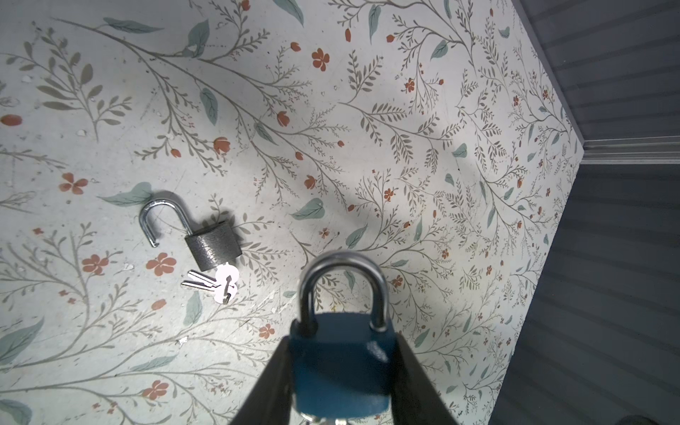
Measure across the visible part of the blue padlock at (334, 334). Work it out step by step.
Physical size ~ 3.6 cm
Edges: (290, 334), (395, 334)
Size in the image = 395 - 290 = 105 px
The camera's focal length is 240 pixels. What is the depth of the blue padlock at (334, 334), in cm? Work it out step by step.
Distance from the camera = focal length * physical size / size in the image = 240 * 3.6 / 105 = 8.2 cm
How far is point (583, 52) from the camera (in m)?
0.39
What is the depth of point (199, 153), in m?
0.18
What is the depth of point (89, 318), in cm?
16.0
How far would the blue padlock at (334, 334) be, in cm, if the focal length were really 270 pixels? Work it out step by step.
Distance from the camera = focal length * physical size / size in the image = 270 * 3.6 / 105 = 9.3 cm
